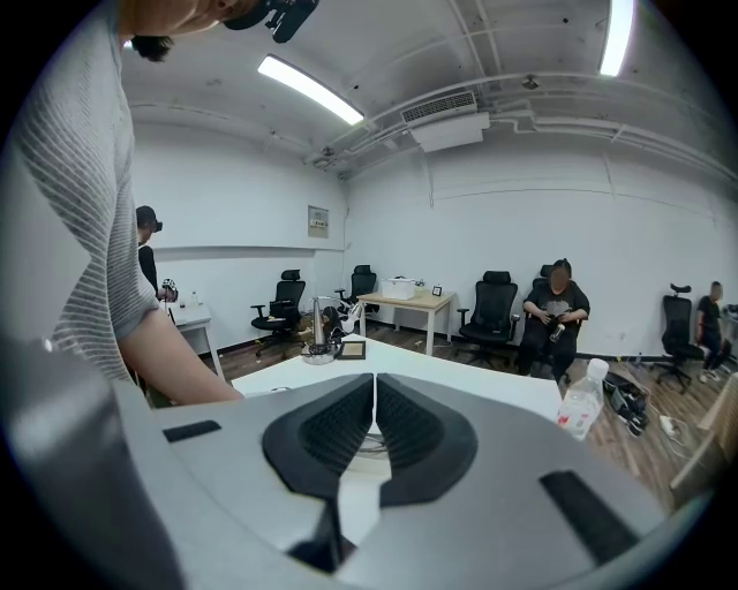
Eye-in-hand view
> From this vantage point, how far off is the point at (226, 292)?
202.6 centimeters from the camera.
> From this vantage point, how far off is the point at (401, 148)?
254.3 centimeters from the camera.
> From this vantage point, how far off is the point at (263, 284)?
245.2 centimeters from the camera.
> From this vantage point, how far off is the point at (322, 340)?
68.2 centimeters from the camera.
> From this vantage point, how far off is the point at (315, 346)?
68.1 centimeters from the camera.
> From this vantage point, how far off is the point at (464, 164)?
207.8 centimeters from the camera.
